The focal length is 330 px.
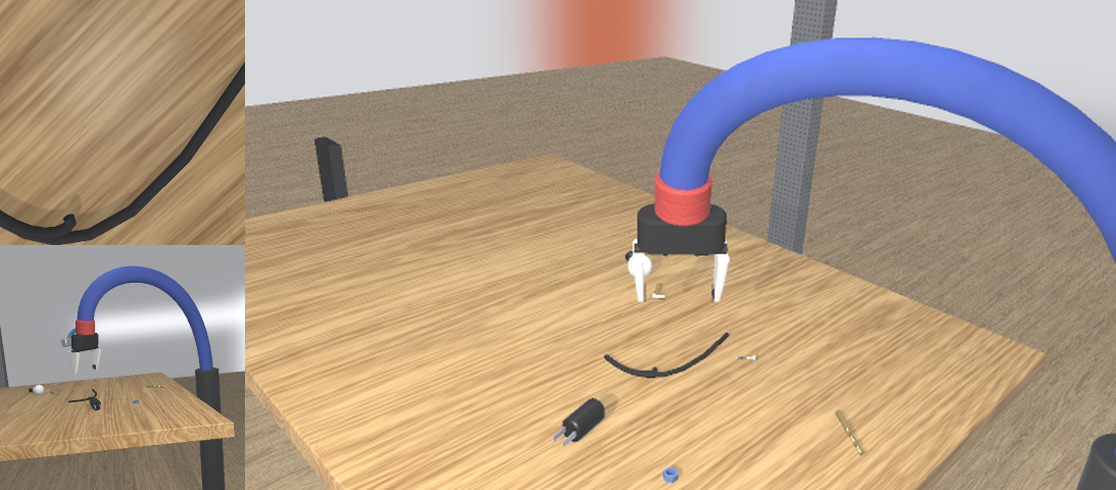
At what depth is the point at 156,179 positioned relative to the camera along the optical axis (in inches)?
6.54

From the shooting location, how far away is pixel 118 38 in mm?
156

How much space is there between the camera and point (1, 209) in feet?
0.558

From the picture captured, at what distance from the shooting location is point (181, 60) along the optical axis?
0.521 feet

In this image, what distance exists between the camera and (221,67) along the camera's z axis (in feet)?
0.526

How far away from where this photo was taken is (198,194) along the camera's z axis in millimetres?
173

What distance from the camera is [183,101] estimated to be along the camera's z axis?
0.534 feet
